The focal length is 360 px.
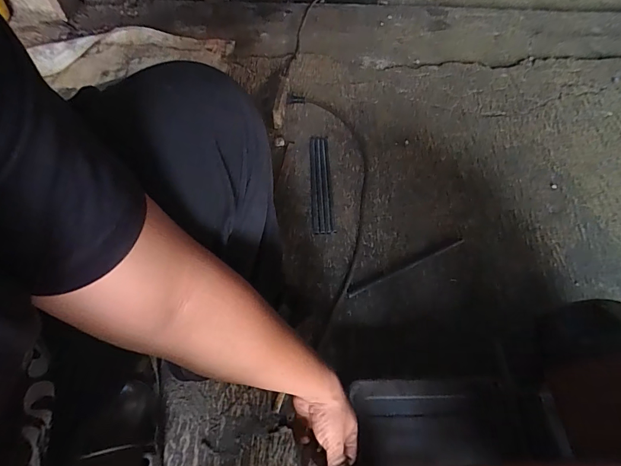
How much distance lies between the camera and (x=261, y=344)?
33.7 centimetres

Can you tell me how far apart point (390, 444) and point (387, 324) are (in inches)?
8.00

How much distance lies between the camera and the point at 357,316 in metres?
0.680

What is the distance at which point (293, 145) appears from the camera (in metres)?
0.892

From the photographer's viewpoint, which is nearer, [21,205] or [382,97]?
[21,205]

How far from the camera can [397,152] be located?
2.903 ft

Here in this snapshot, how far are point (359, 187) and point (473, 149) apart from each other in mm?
315

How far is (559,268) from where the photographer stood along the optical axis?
748 mm

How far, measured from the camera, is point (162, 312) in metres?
0.268

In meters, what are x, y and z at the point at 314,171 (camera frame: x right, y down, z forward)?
(0.009, -0.146, 0.860)

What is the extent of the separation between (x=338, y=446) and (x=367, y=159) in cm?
61.8

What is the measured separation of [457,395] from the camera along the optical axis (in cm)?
54.8

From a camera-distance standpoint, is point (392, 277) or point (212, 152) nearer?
point (212, 152)

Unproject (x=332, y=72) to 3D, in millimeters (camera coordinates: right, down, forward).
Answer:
(62, -457, 1023)

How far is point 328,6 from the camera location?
3.882ft

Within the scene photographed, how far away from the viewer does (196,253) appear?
0.985 feet

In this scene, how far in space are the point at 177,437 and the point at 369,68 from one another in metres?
1.006

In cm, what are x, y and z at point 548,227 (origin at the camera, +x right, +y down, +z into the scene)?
(51.0, -1.3, 79.5)

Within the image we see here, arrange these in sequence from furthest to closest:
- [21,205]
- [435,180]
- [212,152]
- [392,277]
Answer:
[435,180] > [392,277] > [212,152] > [21,205]

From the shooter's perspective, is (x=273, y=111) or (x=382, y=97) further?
(x=382, y=97)

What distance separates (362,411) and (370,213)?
0.396m

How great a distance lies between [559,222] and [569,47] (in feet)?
2.331

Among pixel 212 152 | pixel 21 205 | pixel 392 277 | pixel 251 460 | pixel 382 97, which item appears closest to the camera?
pixel 21 205
